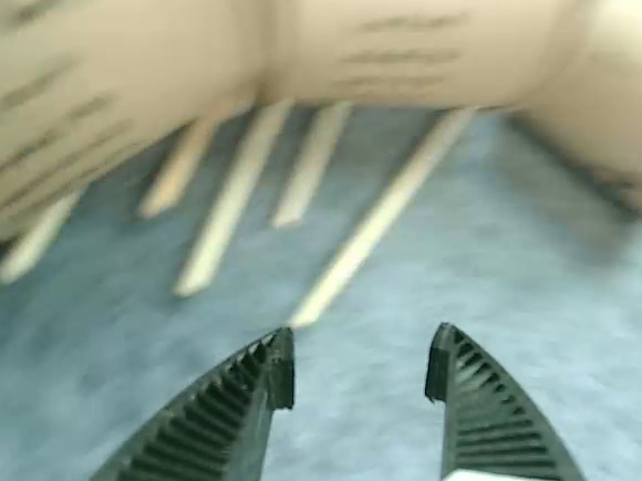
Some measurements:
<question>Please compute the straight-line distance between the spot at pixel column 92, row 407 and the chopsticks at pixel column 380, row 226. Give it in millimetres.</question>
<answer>Straight line: 103 millimetres.</answer>
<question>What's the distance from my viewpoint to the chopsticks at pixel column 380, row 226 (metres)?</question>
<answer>Estimated at 0.173 metres.</answer>
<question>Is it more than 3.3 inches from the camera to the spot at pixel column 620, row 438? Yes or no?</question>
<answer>Yes.</answer>
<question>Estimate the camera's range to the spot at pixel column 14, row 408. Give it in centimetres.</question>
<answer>The spot at pixel column 14, row 408 sits about 13.2 centimetres away.</answer>
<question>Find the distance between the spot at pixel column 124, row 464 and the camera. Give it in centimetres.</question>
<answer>8.3 centimetres.</answer>
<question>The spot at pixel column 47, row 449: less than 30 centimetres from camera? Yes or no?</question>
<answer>Yes.</answer>
